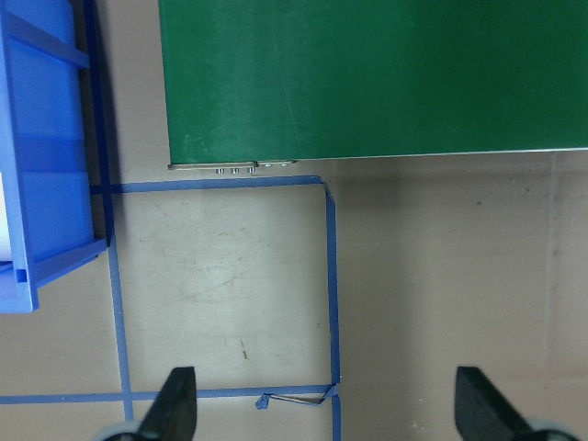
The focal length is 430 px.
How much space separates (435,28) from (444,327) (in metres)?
0.31

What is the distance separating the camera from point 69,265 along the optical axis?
38.8 centimetres

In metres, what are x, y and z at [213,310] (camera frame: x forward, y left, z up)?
(0.476, 0.092, -0.098)

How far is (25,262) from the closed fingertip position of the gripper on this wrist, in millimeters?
277

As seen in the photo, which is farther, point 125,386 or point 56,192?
point 125,386

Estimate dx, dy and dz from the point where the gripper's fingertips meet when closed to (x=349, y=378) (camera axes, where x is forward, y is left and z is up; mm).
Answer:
(327, -48, -122)

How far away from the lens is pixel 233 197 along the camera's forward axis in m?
0.46

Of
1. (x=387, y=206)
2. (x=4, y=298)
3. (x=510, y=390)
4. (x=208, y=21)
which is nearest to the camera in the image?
(x=4, y=298)

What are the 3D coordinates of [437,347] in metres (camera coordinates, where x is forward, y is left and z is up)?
(0.483, -0.160, -0.142)

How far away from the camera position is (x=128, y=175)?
0.46 m

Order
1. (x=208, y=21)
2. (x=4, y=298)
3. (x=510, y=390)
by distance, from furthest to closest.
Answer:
(x=510, y=390), (x=208, y=21), (x=4, y=298)

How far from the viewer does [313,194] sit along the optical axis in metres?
0.46

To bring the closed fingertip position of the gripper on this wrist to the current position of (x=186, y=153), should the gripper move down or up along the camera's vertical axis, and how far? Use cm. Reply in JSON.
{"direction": "up", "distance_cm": 11.9}

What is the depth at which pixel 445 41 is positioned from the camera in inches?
14.63

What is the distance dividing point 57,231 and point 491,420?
38.6 centimetres

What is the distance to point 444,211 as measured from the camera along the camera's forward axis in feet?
1.51

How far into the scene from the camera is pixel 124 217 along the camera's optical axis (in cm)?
46.1

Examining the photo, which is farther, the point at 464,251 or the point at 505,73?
the point at 464,251

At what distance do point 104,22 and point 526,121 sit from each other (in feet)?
1.38

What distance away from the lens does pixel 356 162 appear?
17.89 inches

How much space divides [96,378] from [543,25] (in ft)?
1.90

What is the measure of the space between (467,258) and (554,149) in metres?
0.14

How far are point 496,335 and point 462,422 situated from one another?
0.39m

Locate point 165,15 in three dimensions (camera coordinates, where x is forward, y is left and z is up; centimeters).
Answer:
(36.6, 11.2, 17.8)

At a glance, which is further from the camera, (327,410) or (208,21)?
(327,410)

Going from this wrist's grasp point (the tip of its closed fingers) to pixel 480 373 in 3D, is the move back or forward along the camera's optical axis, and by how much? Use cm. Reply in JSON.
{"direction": "back", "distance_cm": 2.2}

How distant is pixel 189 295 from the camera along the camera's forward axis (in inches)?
18.64
